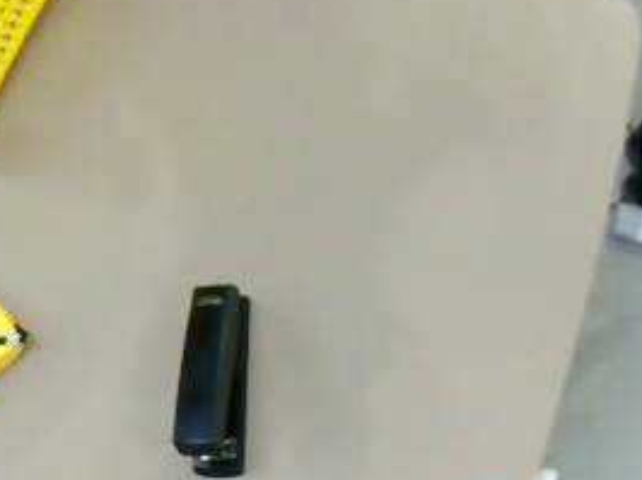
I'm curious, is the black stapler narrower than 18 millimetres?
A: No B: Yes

A

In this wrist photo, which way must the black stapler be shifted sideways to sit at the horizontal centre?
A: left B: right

B

